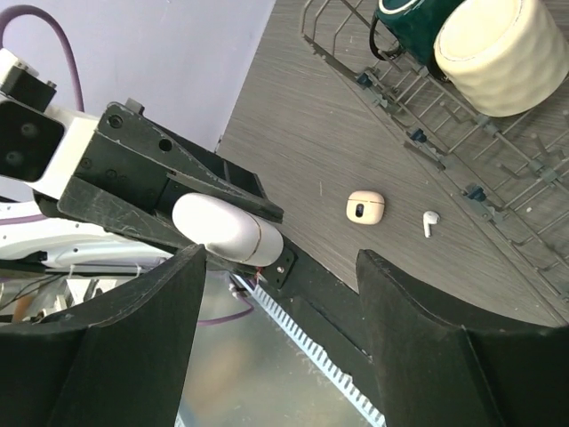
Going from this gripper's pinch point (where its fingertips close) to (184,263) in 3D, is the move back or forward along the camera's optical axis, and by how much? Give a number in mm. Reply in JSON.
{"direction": "back", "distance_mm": 29}

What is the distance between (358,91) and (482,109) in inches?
8.44

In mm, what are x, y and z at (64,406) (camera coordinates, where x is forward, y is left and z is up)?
(61, 39, -34)

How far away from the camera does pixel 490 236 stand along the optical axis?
379mm

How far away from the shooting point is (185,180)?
0.626 feet

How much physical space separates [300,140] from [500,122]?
30.8cm

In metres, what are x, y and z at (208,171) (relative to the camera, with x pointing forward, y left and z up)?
(0.187, 0.042, 0.023)

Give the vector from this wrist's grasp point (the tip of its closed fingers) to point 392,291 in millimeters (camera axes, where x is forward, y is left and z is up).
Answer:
(-52, -33, -4)

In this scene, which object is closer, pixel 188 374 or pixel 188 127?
pixel 188 374

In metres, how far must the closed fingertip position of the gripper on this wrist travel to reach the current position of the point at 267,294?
0.466

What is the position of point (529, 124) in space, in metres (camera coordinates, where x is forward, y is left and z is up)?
(0.364, -0.258, 0.094)

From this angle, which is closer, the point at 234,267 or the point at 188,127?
the point at 234,267

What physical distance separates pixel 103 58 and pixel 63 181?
52.5cm

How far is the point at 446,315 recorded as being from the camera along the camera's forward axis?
75 millimetres

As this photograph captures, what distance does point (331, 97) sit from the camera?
0.562m

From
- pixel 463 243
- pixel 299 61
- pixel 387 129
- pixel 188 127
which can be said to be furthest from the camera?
pixel 188 127

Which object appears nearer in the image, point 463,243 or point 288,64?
point 463,243

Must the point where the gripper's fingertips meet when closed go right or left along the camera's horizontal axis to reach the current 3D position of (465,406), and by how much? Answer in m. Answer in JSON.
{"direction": "right", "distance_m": 0.036}

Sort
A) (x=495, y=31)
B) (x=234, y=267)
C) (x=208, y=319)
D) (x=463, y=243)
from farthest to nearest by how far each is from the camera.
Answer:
(x=208, y=319), (x=463, y=243), (x=495, y=31), (x=234, y=267)

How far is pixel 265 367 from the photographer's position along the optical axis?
576mm

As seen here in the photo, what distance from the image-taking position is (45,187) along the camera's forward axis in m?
0.212

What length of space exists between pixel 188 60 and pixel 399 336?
75.2 centimetres

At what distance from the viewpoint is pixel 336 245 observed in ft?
1.689

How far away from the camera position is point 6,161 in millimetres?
190

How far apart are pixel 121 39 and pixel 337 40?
39.0cm

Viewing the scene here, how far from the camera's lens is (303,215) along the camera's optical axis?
568mm

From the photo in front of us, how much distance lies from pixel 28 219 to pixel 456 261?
0.482 meters
